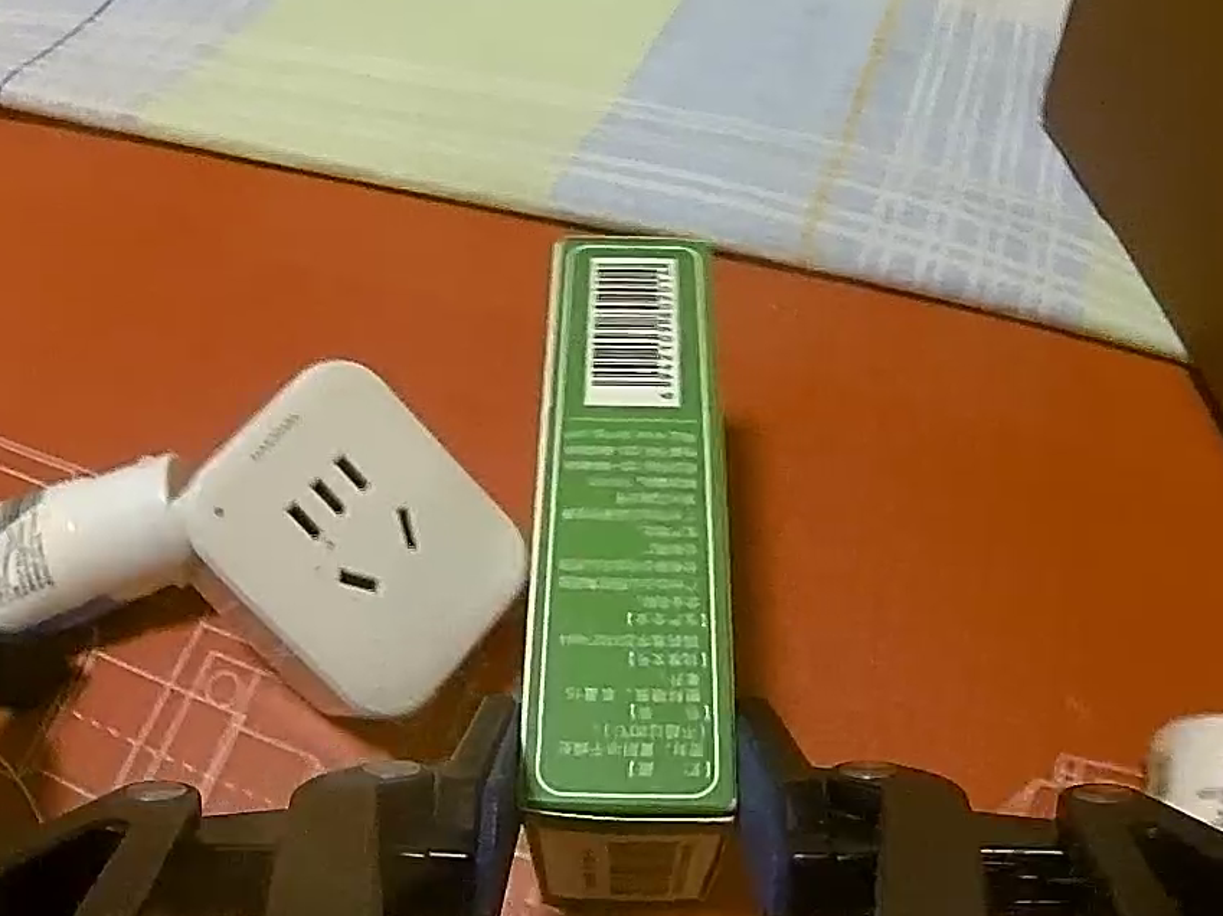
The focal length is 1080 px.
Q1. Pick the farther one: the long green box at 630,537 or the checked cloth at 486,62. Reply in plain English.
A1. Ranking the long green box at 630,537 and the checked cloth at 486,62 by depth, the farther comes out as the checked cloth.

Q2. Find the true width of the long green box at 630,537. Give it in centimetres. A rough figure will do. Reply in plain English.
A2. The long green box at 630,537 has a width of 3 centimeters.

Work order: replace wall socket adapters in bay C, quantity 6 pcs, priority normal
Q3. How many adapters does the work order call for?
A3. 6 pcs

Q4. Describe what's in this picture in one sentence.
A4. A gripper holds a long green box with a barcode over a red-orange surface, with a white power socket block and a white bottle-like item to the left and a plaid cloth behind.

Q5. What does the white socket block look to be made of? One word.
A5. Plastic

